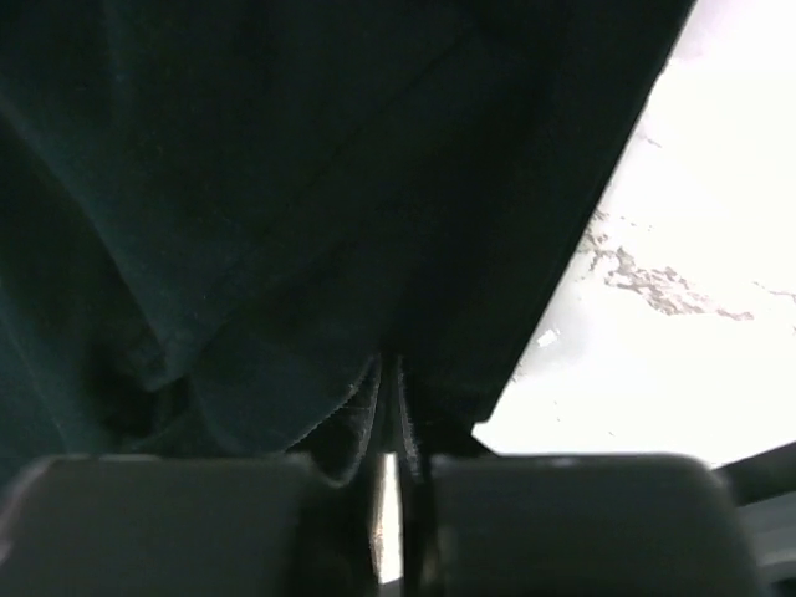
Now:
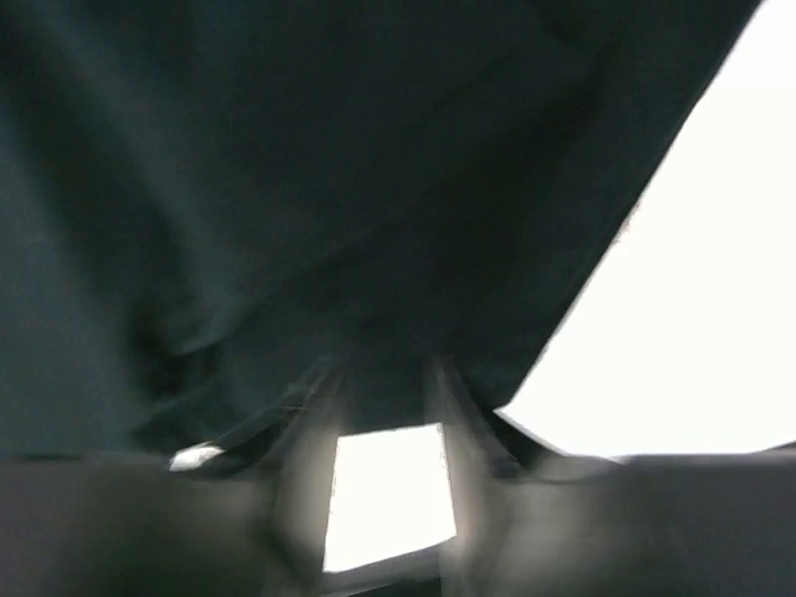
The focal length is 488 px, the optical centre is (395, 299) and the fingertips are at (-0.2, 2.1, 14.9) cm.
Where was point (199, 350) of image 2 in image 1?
[168, 384]
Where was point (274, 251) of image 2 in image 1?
[209, 285]
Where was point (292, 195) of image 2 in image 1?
[219, 226]
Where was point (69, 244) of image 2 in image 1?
[9, 288]
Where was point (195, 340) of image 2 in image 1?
[161, 375]
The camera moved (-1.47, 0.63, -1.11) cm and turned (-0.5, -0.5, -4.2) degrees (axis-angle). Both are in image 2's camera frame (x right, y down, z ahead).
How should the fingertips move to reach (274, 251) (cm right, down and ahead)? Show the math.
Match in image 1: (209, 285)
Lens distortion: small
Corrected for the turn = (209, 285) rotated by (0.5, 0.5, 4.2) degrees = (215, 267)
Parallax in x = 215 − 274 = -59 px
Pixels from centre = 215 − 395 = -180 px
Depth = (focal length × move right − pixels from centre × move ahead) ÷ parallax = (488 × (-1.47) − (-180) × (-1.11)) ÷ (-59) = (-717.36 − 199.8) ÷ (-59) = -917.16 ÷ (-59) = 15.5 cm
Right of the camera = (x − centre x) × depth ÷ focal length = (274 − 395) × 15.5 ÷ 488 = -3.8 cm
Down from the camera = (y − centre y) × depth ÷ focal length = (251 − 299) × 15.5 ÷ 488 = -1.5 cm
Offset = (right, down, depth) − fingertips = (-3.8, -1.5, 15.5) − (-0.2, 2.1, 14.9) = (-3.6, -3.6, 0.6) cm
Between the fingers? no
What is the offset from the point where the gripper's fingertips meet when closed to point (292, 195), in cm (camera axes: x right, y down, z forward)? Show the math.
Match in image 1: (219, 226)
Lens distortion: small
Corrected for the turn = (219, 226) rotated by (0.5, 0.5, 4.2) degrees = (229, 209)
Parallax in x = 229 − 292 = -63 px
Pixels from centre = 229 − 395 = -166 px
Depth = (focal length × move right − pixels from centre × move ahead) ÷ parallax = (488 × (-1.47) − (-166) × (-1.11)) ÷ (-63) = (-717.36 − 184.26) ÷ (-63) = -901.62 ÷ (-63) = 14.3 cm
Right of the camera = (x − centre x) × depth ÷ focal length = (292 − 395) × 14.3 ÷ 488 = -3.0 cm
Down from the camera = (y − centre y) × depth ÷ focal length = (195 − 299) × 14.3 ÷ 488 = -3.0 cm
Offset = (right, down, depth) − fingertips = (-3.0, -3.0, 14.3) − (-0.2, 2.1, 14.9) = (-2.8, -5.1, -0.6) cm
Between the fingers? no
